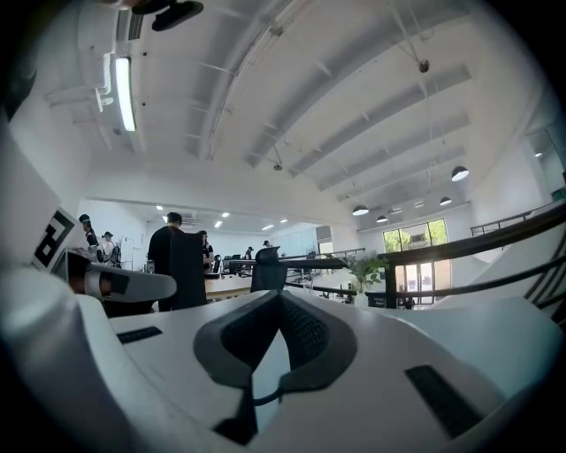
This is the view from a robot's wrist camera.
which is nearer, the spot at 375,236 or the spot at 406,206
Answer: The spot at 406,206, by the look of it.
Find the distance between the spot at 209,191 and the camera. Measure in feet.
Answer: Roughly 10.1 ft.
closer one? the spot at 390,172 / the spot at 165,178
Answer: The spot at 165,178.
Which is at a greater distance from the camera, the spot at 324,153 or the spot at 404,244?
Answer: The more distant is the spot at 404,244.
